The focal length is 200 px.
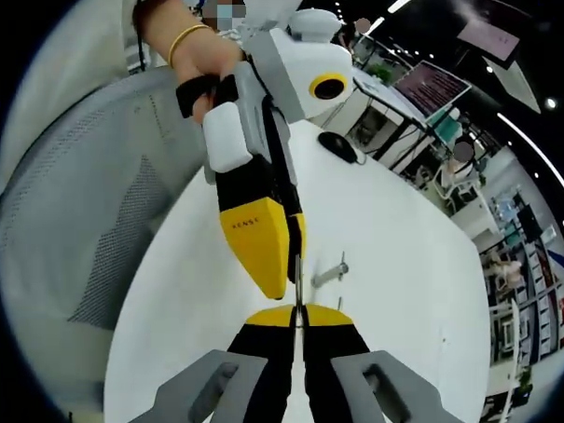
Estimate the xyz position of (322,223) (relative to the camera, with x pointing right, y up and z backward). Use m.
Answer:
(0.065, -0.019, -0.316)

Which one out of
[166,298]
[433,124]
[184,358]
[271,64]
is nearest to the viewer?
[271,64]

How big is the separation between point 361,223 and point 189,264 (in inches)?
11.77

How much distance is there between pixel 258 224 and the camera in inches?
3.64

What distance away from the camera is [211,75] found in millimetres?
118

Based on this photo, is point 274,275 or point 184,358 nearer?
point 274,275

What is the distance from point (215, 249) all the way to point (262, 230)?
157 millimetres

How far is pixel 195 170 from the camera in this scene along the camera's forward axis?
290mm

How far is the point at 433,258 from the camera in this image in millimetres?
400

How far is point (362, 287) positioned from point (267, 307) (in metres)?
0.16

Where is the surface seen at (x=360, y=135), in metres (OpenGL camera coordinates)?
(1.027, 1.023, -2.351)

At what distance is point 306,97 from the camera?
127 millimetres

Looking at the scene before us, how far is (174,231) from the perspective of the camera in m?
0.22

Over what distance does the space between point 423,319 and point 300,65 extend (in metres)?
0.45

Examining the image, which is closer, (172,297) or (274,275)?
(274,275)

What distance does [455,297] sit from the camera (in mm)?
358

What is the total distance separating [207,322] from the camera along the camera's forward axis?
0.18 metres
